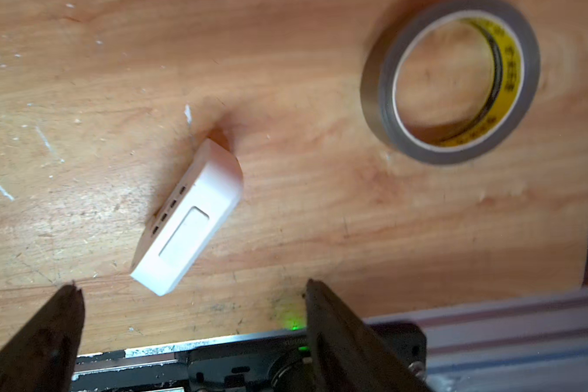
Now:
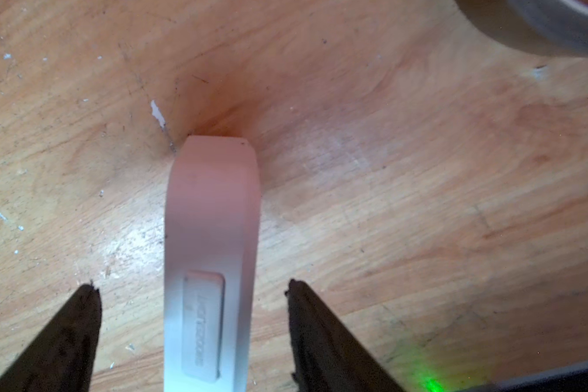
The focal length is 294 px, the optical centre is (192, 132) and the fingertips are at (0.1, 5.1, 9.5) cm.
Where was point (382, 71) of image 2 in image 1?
[319, 131]
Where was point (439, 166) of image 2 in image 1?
[332, 191]
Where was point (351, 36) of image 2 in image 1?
[309, 107]
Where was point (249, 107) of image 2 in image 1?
[243, 128]
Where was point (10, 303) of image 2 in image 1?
[30, 214]
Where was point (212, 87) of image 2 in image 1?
[226, 109]
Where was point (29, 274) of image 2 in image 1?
[54, 195]
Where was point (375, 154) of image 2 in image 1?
[303, 175]
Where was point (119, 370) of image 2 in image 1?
[99, 280]
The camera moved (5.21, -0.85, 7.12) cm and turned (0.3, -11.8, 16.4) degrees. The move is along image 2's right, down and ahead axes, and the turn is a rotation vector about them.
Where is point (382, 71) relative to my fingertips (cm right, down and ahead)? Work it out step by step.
Same point in image 1: (319, 131)
Lens distortion: small, but non-square pixels can throw off triangulation
Estimated depth ≈ 12.0 cm
Right of the camera ≈ 7.8 cm
Down from the camera ≈ -2.3 cm
From the fingertips = (right, down, depth) - fingertips = (7.8, -2.3, 12.0) - (0.1, 5.1, 9.5) = (7.7, -7.4, 2.5) cm
Would closing now pinch that exact spot? no
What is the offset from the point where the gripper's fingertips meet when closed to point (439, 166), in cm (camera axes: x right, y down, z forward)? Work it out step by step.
Same point in image 1: (332, 191)
Lens distortion: small, but non-square pixels can throw off triangulation
Estimated depth ≈ 12.5 cm
Right of the camera = (x - centre x) · depth / focal length = (439 - 192) · 12.5 / 294 = 10.5 cm
Down from the camera = (y - centre y) · depth / focal length = (166 - 132) · 12.5 / 294 = 1.4 cm
From the fingertips = (right, down, depth) - fingertips = (10.5, 1.4, 12.5) - (0.1, 5.1, 9.5) = (10.4, -3.7, 3.0) cm
Would closing now pinch that exact spot? no
